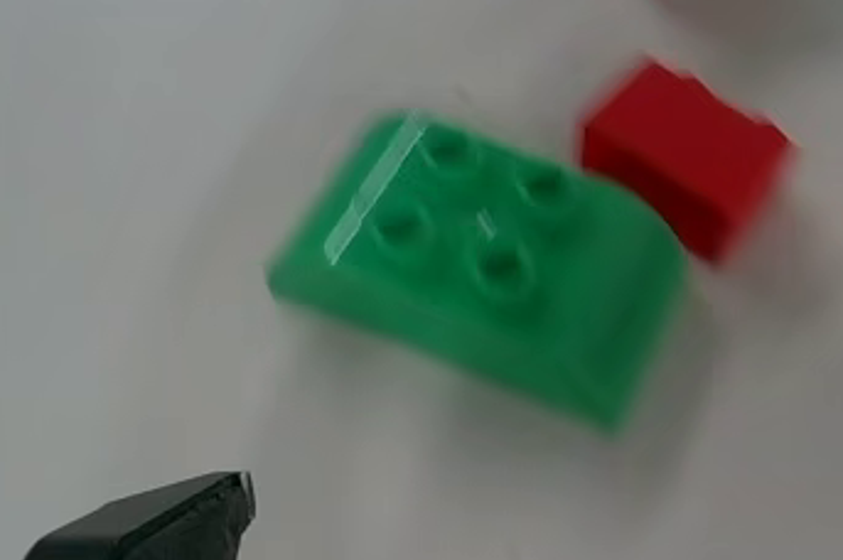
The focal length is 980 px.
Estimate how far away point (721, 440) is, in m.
0.157
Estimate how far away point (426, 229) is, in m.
0.149
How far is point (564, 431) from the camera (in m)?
0.159
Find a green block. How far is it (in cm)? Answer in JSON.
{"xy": [509, 264], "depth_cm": 14.7}
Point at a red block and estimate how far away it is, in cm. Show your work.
Position in the image: (706, 163)
Edge pixels: (612, 93), (759, 209)
Apparent size = √((759 − 612)² + (209 − 93)²) = 187 px
Real size ≈ 3.1 cm
Depth = focal length × real size / apparent size = 980 × 3.1 / 187 = 16.2 cm
